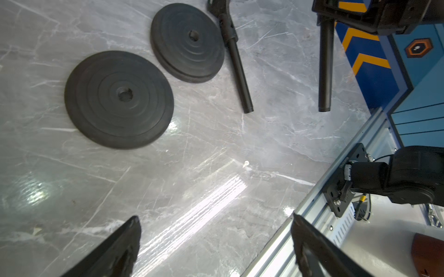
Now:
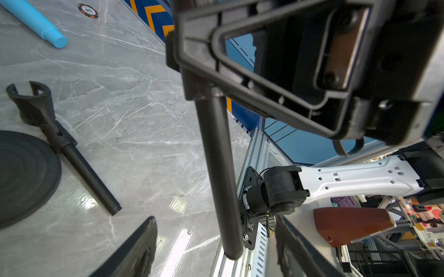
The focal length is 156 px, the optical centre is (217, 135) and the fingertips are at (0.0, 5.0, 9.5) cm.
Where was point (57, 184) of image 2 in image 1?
[219, 69]
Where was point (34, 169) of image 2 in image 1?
[213, 47]
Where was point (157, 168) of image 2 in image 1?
[280, 95]
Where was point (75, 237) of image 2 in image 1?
[222, 114]
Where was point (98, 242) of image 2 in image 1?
[233, 127]
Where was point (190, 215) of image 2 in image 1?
[295, 151]
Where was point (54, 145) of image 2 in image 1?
[225, 35]
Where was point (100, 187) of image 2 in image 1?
[244, 86]
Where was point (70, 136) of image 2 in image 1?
[235, 32]
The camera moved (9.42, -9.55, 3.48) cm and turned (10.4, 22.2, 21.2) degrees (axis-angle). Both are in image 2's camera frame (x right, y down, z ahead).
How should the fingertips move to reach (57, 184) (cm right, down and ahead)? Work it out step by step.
Same point in image 1: (219, 69)
Lens distortion: small
Without the rotation = (219, 69) rotated by (-10.4, -22.2, -21.2) degrees = (138, 111)
Parallax in x = 138 − 57 = 81 px
Pixels from centre = 138 − 217 = -79 px
Depth = (focal length × move right − pixels from centre × move ahead) / parallax = (156 × 9.42 − (-79) × 3.48) / 81 = (1469.52 − (-274.92)) / 81 = 1744.44 / 81 = 21.5 cm
Right of the camera ≈ -22.1 cm
Down from the camera ≈ 6.3 cm
From the fingertips = (right, down, depth) − fingertips = (-22.1, 6.3, 21.5) − (0.0, 5.0, 9.5) = (-22.1, 1.3, 12.0) cm
Is that point where the fingertips would close? no
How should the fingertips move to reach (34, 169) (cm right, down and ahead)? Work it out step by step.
Same point in image 1: (213, 47)
Lens distortion: small
Without the rotation = (213, 47) rotated by (-10.4, -22.2, -21.2) degrees = (124, 91)
Parallax in x = 124 − 34 = 90 px
Pixels from centre = 124 − 217 = -93 px
Depth = (focal length × move right − pixels from centre × move ahead) / parallax = (156 × 9.42 − (-93) × 3.48) / 90 = (1469.52 − (-323.64)) / 90 = 1793.16 / 90 = 19.9 cm
Right of the camera ≈ -23.5 cm
Down from the camera ≈ 4.1 cm
From the fingertips = (right, down, depth) − fingertips = (-23.5, 4.1, 19.9) − (0.0, 5.0, 9.5) = (-23.5, -0.9, 10.4) cm
Is that point where the fingertips would close? no
